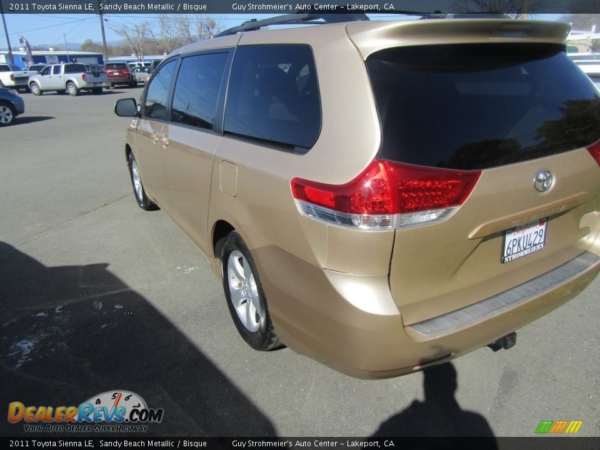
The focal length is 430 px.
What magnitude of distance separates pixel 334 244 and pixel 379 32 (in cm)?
90

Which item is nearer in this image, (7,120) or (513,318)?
(513,318)

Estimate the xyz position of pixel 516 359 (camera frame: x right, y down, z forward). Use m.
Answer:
(1.34, 0.84, 2.67)

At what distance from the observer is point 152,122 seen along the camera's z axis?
420 cm

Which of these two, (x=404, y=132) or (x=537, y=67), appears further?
(x=537, y=67)

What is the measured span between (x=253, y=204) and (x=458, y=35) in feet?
4.11

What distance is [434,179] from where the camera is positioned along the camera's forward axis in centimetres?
175

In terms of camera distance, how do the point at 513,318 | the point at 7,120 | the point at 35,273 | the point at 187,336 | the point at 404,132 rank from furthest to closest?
the point at 7,120
the point at 35,273
the point at 187,336
the point at 513,318
the point at 404,132

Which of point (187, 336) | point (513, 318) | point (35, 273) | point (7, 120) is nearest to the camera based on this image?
point (513, 318)

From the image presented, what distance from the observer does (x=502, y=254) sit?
2074 mm

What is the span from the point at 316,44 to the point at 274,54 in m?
0.43

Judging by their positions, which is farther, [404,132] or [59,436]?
[59,436]

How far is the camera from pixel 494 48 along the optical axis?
200cm

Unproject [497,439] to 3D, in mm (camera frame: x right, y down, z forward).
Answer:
(985, 1072, 2146)

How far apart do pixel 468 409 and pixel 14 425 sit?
2.45m

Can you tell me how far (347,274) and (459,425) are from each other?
112cm

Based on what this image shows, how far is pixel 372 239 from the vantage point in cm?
175

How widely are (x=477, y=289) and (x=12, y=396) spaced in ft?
8.63

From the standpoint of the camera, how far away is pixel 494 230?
195 cm

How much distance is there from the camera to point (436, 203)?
177 centimetres

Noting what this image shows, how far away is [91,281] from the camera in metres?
3.80

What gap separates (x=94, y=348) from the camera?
2.88m

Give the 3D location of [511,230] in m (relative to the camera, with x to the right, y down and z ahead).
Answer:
(1.01, 0.03, 2.06)
